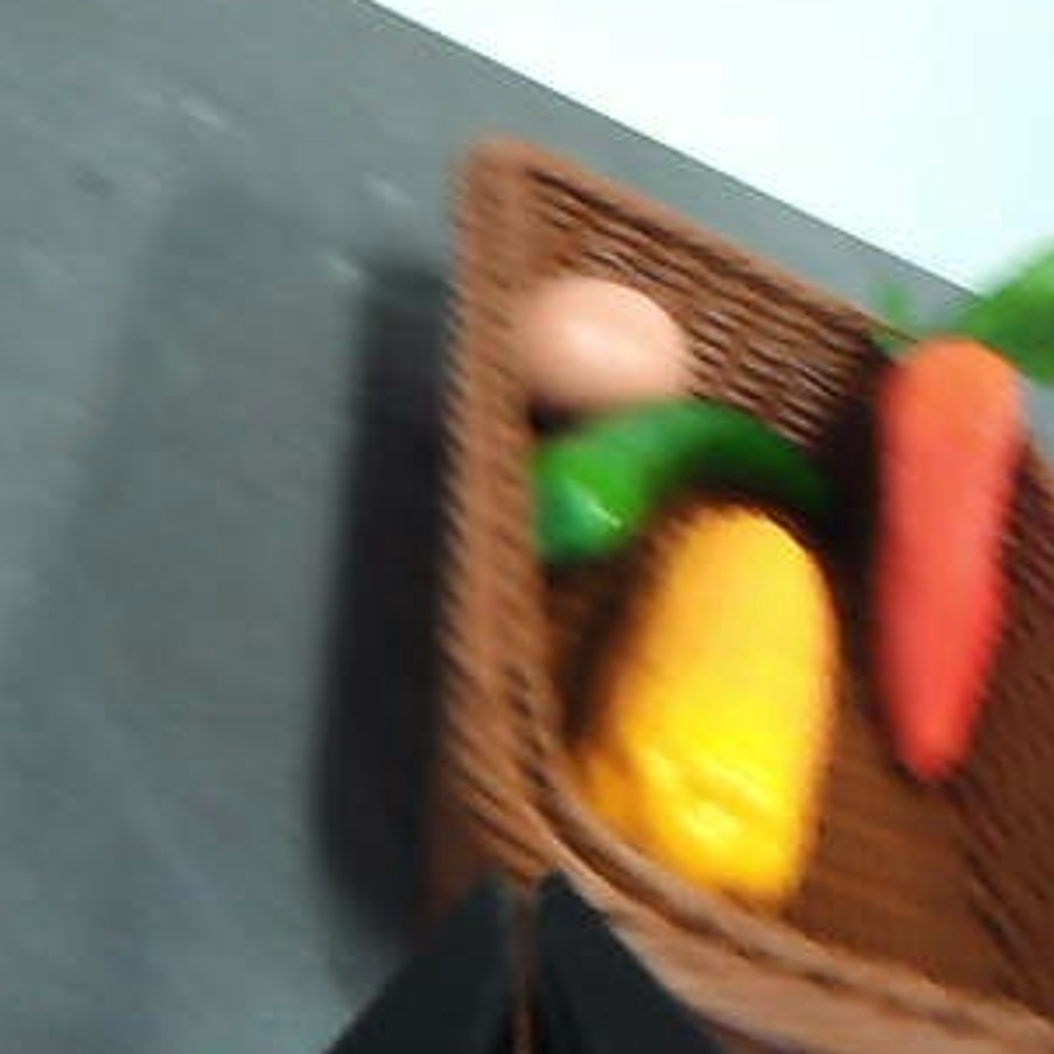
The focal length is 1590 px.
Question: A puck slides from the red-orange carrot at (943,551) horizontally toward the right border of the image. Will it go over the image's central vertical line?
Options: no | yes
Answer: no

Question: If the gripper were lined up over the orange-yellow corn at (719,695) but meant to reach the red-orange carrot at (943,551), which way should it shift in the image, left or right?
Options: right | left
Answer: right

